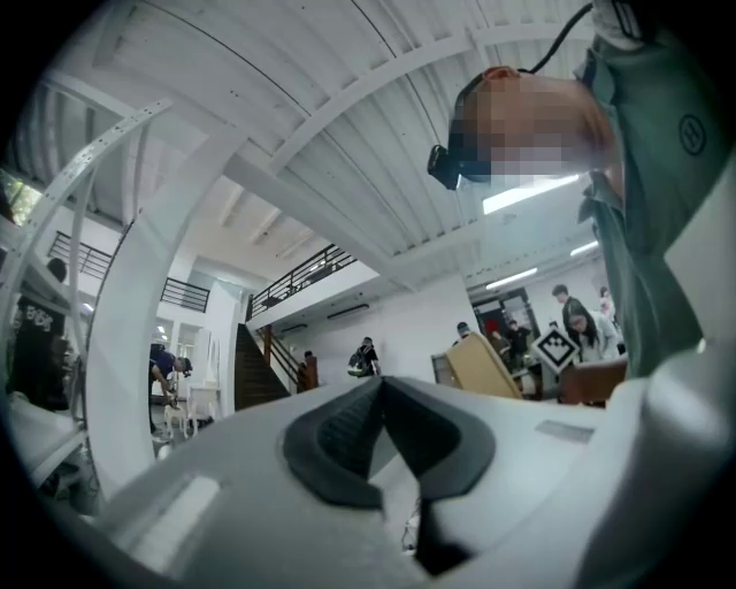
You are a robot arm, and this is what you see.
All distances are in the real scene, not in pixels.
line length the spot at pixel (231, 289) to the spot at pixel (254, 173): 7.73m
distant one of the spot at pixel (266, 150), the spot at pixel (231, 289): the spot at pixel (231, 289)
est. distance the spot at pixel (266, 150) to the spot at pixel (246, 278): 7.30m
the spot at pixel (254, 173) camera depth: 1.06m
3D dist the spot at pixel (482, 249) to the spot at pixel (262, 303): 6.76m
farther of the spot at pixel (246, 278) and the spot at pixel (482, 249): the spot at pixel (246, 278)
